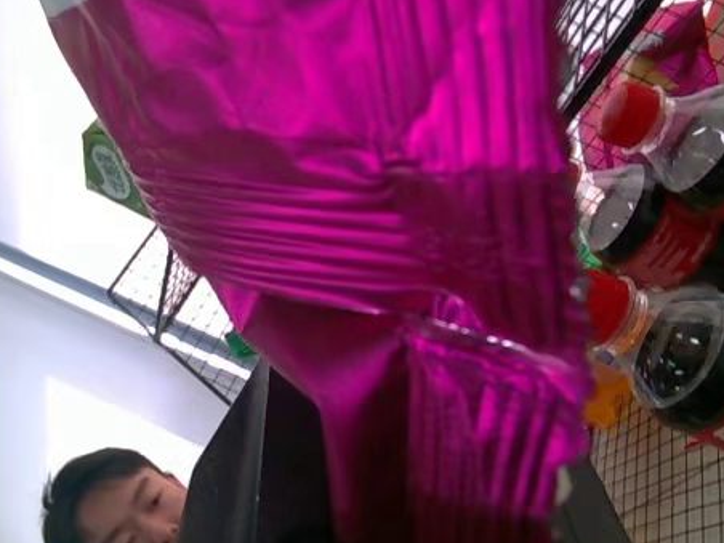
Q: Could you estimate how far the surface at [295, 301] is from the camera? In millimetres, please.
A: 65
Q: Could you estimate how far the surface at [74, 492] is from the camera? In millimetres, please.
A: 778
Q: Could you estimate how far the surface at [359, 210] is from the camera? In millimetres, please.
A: 60
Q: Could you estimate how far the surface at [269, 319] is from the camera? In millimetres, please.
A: 65
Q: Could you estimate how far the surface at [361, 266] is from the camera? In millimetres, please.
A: 61
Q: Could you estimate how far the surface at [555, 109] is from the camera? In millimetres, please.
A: 57
